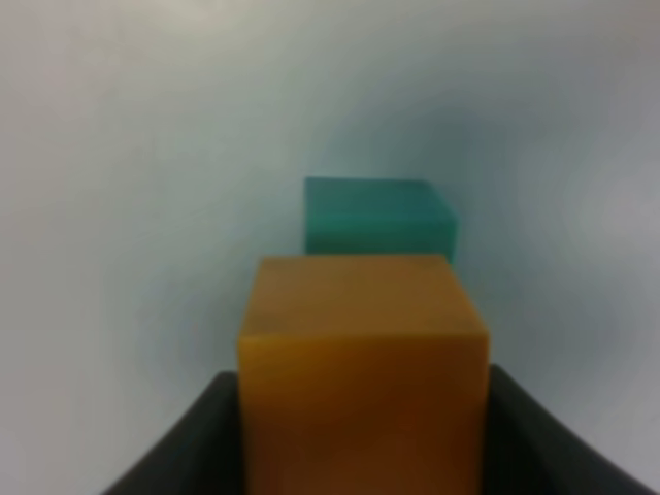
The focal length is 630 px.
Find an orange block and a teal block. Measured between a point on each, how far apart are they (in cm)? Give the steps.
Orange block: pixel (363, 350), depth ~ 10.2 cm
Teal block: pixel (354, 216), depth ~ 16.5 cm
Gap across the image ~ 2.5 cm
Depth gap = 16.5 - 10.2 = 6.3 cm
Straight-line distance = sqrt(gap across the image**2 + depth gap**2) = sqrt(2.5**2 + 6.3**2) = 6.8 cm
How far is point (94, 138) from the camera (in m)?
0.184
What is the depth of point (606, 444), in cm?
9.7
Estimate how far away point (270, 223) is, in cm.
19.8
